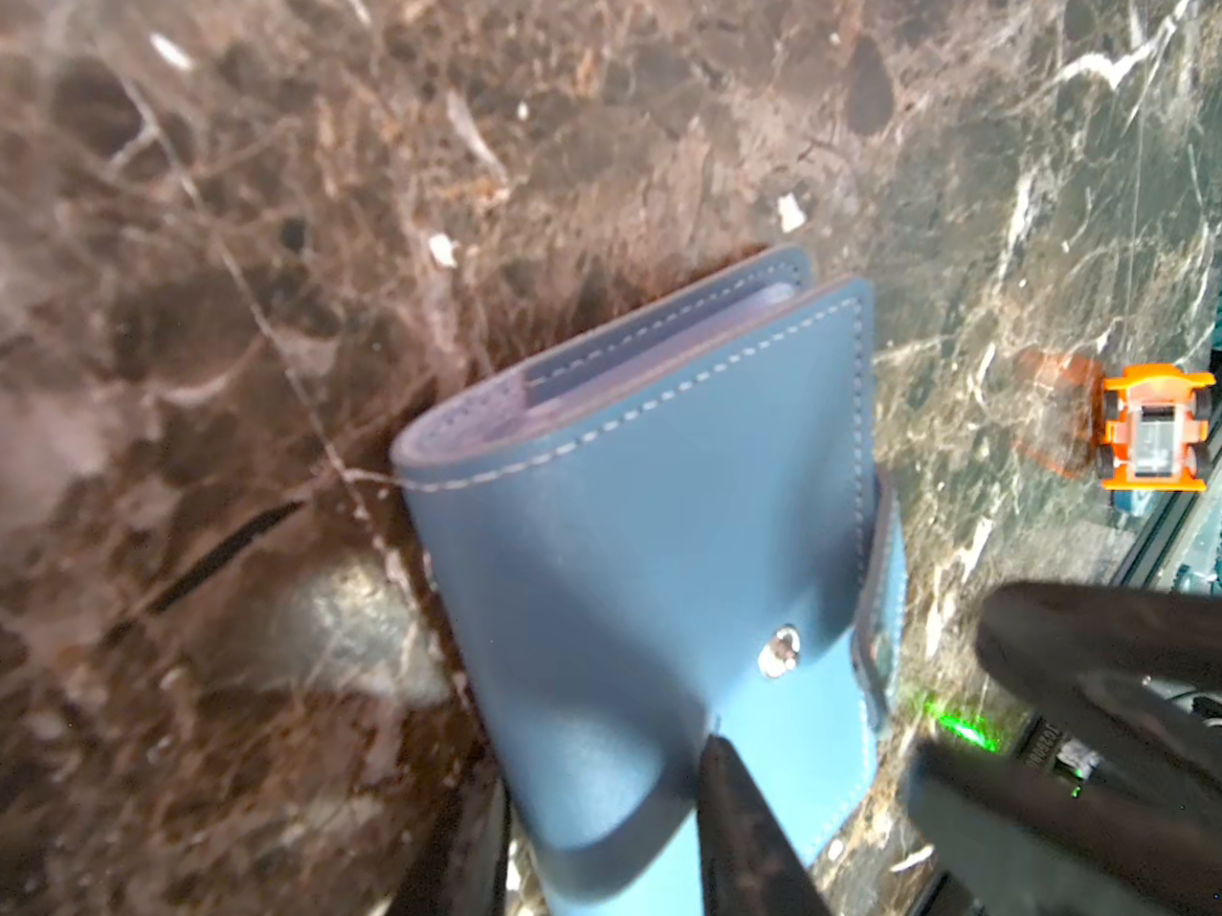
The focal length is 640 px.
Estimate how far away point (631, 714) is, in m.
0.08
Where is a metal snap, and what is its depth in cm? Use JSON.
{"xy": [780, 654], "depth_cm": 10.4}
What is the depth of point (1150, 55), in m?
0.21
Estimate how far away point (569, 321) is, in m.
0.09
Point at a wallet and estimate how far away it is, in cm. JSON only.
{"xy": [652, 502], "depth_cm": 7.8}
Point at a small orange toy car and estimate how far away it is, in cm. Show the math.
Location: (1156, 403)
Opposite edges: (1149, 489), (1161, 363)
Apparent size = sqrt((1161 - 1149)**2 + (489 - 363)**2) = 127 px
Physical size ~ 4.5 cm
Depth = focal length * physical size / apparent size = 640 * 4.5 / 127 = 22.7 cm
